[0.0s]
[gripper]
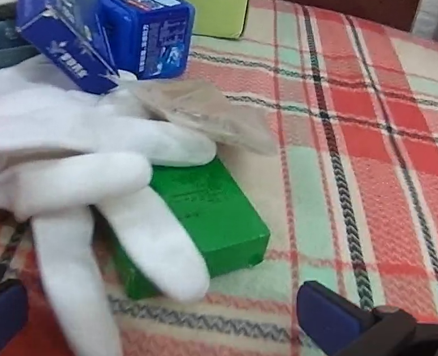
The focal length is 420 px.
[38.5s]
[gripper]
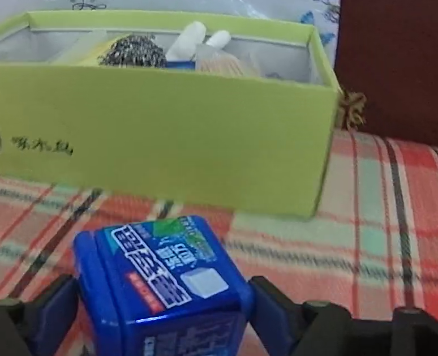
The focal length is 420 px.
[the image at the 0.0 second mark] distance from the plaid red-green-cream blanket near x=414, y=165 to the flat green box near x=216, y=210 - 6.4 in
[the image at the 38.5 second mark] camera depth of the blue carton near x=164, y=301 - 4.5 in
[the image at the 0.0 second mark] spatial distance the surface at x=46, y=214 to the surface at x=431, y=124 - 11.3 in
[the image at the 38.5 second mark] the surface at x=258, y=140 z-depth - 9.2 in
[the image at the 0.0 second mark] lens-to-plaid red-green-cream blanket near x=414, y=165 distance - 10.2 in
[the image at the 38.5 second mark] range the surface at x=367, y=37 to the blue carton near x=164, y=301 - 12.4 in
